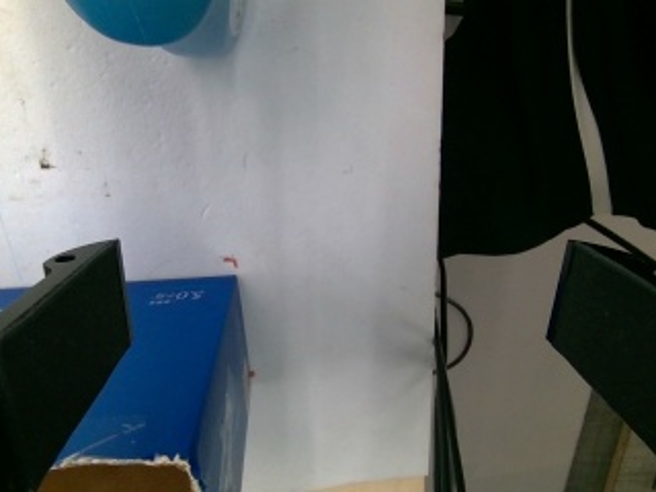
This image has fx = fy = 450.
Prompt: Distance, the box located at (173, 378) to pixel (212, 152)?
Response: 14.5 cm

Prompt: the camera and the box located at (173, 378) less than 33 cm apart?
Response: Yes

Prompt: How far off is pixel (542, 388) from pixel (290, 310)?
Response: 107.2 cm

